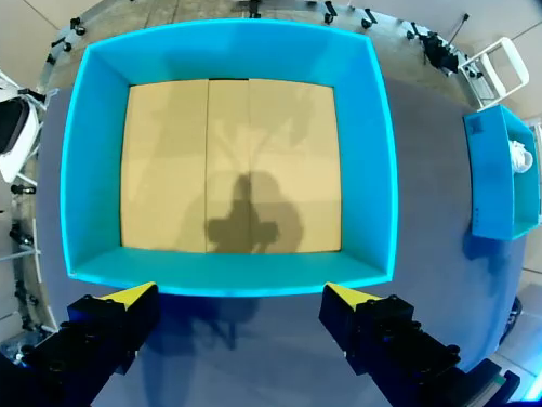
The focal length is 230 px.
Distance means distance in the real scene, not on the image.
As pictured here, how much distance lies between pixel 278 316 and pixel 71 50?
209.3 cm

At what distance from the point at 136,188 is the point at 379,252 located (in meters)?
0.353

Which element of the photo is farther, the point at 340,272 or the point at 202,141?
the point at 202,141

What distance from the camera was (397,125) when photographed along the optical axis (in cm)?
37.7

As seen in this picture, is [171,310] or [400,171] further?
[400,171]

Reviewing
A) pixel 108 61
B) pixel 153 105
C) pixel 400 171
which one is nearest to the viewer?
pixel 108 61

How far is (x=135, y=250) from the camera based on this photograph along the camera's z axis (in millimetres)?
302

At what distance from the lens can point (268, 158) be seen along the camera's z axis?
0.339 meters

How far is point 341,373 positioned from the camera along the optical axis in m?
0.373

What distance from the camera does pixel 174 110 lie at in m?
0.318

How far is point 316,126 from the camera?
1.142ft

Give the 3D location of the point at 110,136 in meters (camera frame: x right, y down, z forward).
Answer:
(-0.236, -0.101, 0.271)

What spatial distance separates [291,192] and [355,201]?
0.317 ft

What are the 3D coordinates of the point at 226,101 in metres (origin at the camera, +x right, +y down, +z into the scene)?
(-0.066, -0.161, 0.329)

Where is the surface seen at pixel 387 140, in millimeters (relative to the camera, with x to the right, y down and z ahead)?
(131, -68, 223)

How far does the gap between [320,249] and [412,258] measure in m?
0.213

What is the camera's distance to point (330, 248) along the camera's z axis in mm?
353

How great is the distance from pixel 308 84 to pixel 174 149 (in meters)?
0.244

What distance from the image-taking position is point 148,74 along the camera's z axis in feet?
0.919

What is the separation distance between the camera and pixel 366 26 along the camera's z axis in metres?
1.200

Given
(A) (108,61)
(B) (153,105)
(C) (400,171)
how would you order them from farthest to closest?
1. (C) (400,171)
2. (B) (153,105)
3. (A) (108,61)

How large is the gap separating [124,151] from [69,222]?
16.5cm

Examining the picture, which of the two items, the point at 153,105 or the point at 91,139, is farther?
the point at 153,105
